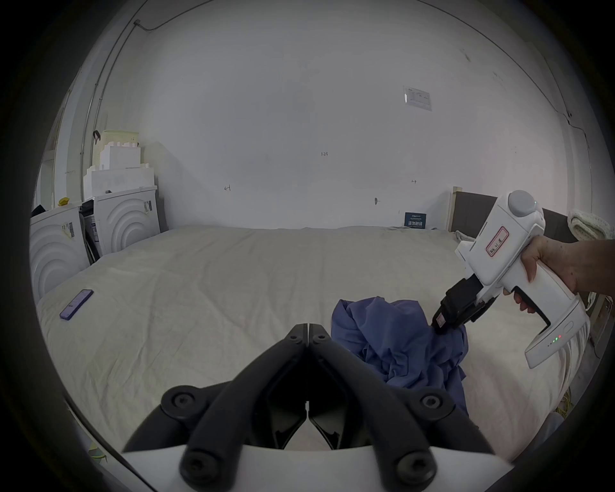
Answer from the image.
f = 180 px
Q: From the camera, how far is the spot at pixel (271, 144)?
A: That's 101.4 cm.
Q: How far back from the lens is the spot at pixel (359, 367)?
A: Around 6.5 cm.
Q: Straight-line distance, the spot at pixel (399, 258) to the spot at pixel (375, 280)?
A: They're about 20.6 cm apart.
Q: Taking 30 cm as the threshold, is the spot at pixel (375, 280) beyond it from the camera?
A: yes
